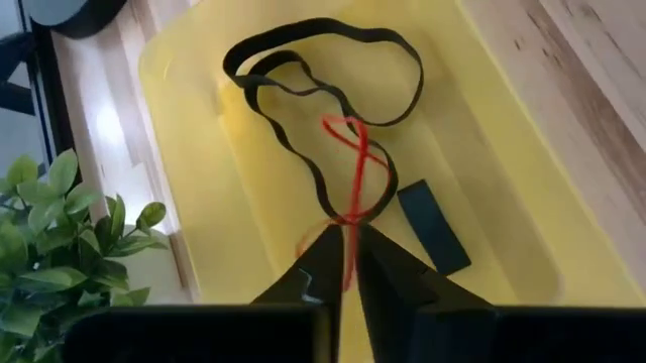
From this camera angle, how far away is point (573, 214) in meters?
0.17

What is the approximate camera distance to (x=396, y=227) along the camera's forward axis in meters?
0.21

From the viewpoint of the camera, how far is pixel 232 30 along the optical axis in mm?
230

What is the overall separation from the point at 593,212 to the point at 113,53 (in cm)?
42.1

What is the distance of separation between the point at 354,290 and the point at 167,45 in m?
0.21

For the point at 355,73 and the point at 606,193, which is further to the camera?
the point at 355,73

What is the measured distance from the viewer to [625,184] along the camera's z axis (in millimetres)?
168

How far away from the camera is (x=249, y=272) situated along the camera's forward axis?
0.22 metres

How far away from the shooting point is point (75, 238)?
0.18 meters

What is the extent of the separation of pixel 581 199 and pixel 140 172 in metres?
0.33

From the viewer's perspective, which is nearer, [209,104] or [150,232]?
[150,232]

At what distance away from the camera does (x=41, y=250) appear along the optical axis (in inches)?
6.46

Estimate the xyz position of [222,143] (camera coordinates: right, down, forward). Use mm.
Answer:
(-81, -32, 256)

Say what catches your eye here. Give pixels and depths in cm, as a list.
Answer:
- bin (192, 172): 22.1 cm

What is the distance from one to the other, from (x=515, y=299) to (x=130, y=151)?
1.089 ft

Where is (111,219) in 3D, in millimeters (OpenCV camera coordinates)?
(-125, 20, 189)

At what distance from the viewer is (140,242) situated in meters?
0.20

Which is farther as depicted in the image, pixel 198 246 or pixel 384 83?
pixel 384 83
